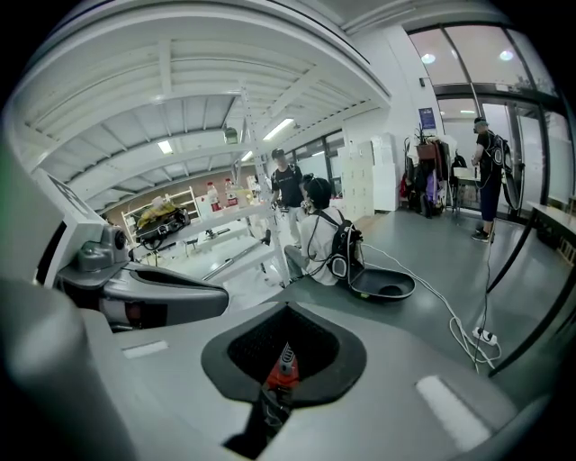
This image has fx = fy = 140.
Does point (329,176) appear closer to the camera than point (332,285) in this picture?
nope
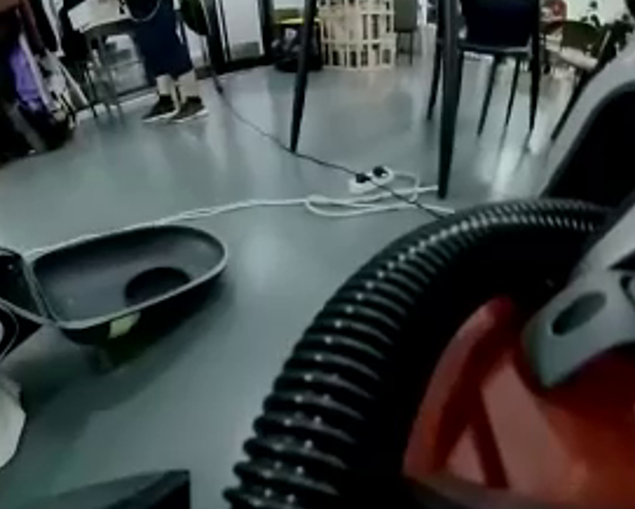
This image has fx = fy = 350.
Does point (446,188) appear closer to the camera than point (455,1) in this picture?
nope
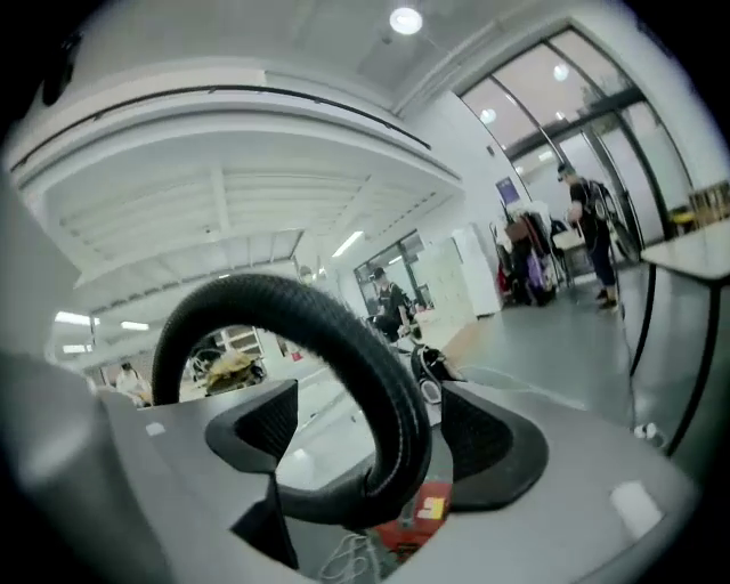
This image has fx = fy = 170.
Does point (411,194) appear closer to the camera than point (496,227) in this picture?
nope
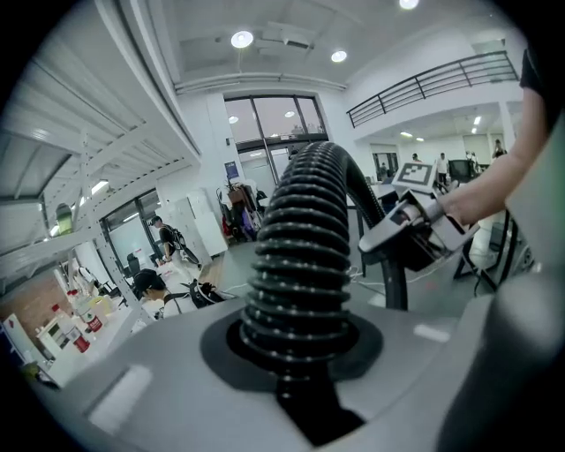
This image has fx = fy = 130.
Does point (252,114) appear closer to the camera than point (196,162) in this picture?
nope
